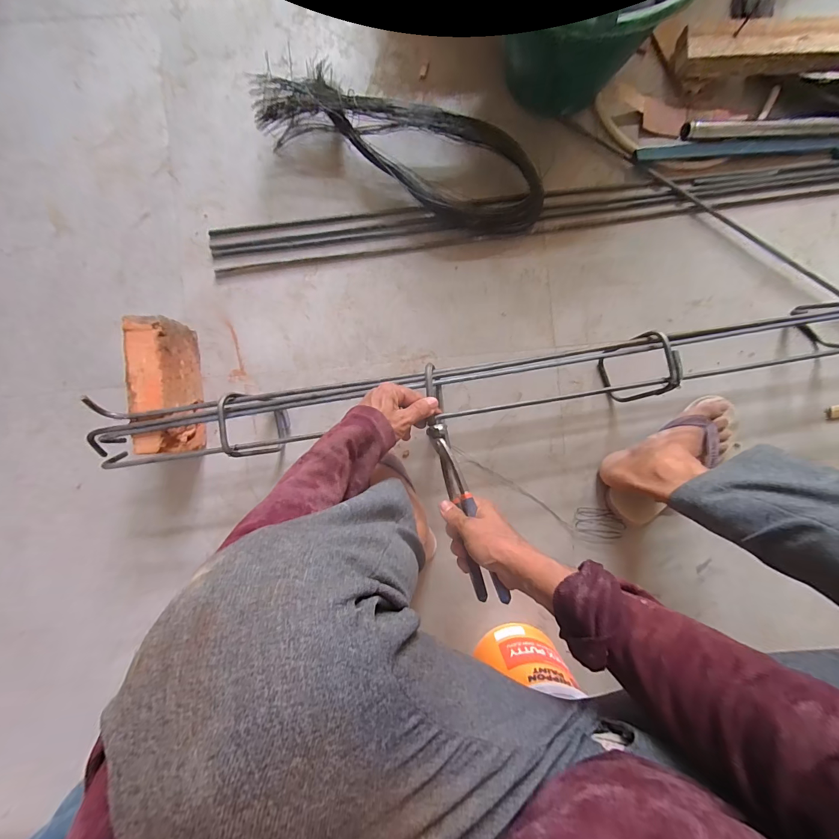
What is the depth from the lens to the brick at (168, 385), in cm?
54.2
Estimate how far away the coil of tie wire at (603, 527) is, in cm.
60.0
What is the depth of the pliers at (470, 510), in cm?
44.4
